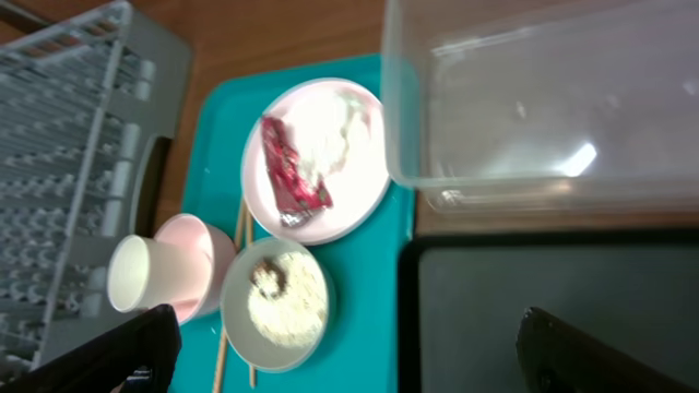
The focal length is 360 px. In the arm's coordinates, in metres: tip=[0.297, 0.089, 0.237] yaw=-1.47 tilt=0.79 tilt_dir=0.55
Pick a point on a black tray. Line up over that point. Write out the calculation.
Black tray: pixel (481, 295)
Spot straight below the gripper: (457, 302)
Offset right in the image ≈ 0.020 m
Offset up in the image ≈ 0.006 m
Image right, in the arm's axes = (cos(yaw), sin(yaw)) = (cos(-1.47), sin(-1.47)) = (0.101, -0.995)
Image up, in the arm's axes = (-sin(yaw), cos(yaw)) = (0.995, 0.101)
Move = offset right · image right + offset up · image up = 0.020 · (0.101, -0.995) + 0.006 · (0.995, 0.101) = (0.008, -0.019) m
Target = tip + move = (0.297, 0.089) + (0.008, -0.019) = (0.305, 0.070) m
Distance to move = √(0.008² + (-0.019)²) = 0.021 m
Lined up already (within 0.02 m)? 0.021 ≥ 0.02, so no
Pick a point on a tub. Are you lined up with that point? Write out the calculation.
Tub: pixel (546, 99)
Spot straight below the gripper: (457, 302)
Offset right in the image ≈ 0.091 m
Offset up in the image ≈ 0.177 m
Image right, in the arm's axes = (cos(yaw), sin(yaw)) = (cos(-1.47), sin(-1.47)) = (0.101, -0.995)
Image up, in the arm's axes = (-sin(yaw), cos(yaw)) = (0.995, 0.101)
Move = offset right · image right + offset up · image up = 0.091 · (0.101, -0.995) + 0.177 · (0.995, 0.101) = (0.185, -0.073) m
Target = tip + move = (0.297, 0.089) + (0.185, -0.073) = (0.482, 0.016) m
Distance to move = √(0.185² + (-0.073)²) = 0.199 m
Lined up (within 0.02 m)? 0.199 ≥ 0.02, so no
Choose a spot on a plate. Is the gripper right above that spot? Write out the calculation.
Plate: pixel (355, 186)
Spot straight below the gripper: (457, 302)
Offset right in the image ≈ -0.095 m
Offset up in the image ≈ 0.116 m
Image right, in the arm's axes = (cos(yaw), sin(yaw)) = (cos(-1.47), sin(-1.47)) = (0.101, -0.995)
Image up, in the arm's axes = (-sin(yaw), cos(yaw)) = (0.995, 0.101)
Move = offset right · image right + offset up · image up = -0.095 · (0.101, -0.995) + 0.116 · (0.995, 0.101) = (0.106, 0.106) m
Target = tip + move = (0.297, 0.089) + (0.106, 0.106) = (0.403, 0.195) m
Distance to move = √(0.106² + 0.106²) = 0.150 m
Lined up (within 0.02 m)? 0.150 ≥ 0.02, so no
